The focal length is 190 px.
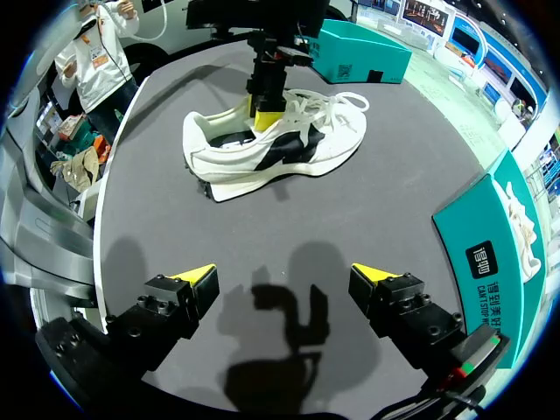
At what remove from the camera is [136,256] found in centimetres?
22.4

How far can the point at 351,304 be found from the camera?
7.79 inches

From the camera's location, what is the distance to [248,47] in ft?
1.90

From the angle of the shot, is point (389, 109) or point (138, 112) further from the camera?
point (138, 112)

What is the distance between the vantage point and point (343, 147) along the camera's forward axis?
26.3cm

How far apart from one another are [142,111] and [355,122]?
60.4cm

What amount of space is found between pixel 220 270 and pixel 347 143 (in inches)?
10.11

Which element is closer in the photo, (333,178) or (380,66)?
(333,178)

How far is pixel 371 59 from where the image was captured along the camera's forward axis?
0.35m

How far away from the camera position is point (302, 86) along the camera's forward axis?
40.1cm

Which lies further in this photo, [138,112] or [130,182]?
[138,112]

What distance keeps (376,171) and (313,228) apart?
150 mm

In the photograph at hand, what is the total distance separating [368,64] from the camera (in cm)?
36.4

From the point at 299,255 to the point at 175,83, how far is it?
0.67 meters

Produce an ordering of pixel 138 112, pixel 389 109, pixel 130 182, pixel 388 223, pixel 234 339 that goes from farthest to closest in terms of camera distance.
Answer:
pixel 138 112 > pixel 389 109 > pixel 130 182 > pixel 388 223 > pixel 234 339

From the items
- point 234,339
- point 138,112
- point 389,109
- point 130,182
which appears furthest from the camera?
point 138,112

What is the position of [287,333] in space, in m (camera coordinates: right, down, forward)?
(0.004, 0.162, 0.185)

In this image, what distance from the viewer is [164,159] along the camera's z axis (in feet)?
1.01

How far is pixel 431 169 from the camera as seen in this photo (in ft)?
0.95

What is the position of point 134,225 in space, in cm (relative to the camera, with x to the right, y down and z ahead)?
(-26.4, 4.2, 24.7)

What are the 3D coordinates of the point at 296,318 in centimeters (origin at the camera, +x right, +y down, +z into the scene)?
(1.5, 14.3, 19.3)

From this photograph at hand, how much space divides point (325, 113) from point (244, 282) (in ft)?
0.81

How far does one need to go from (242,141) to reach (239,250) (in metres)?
0.15
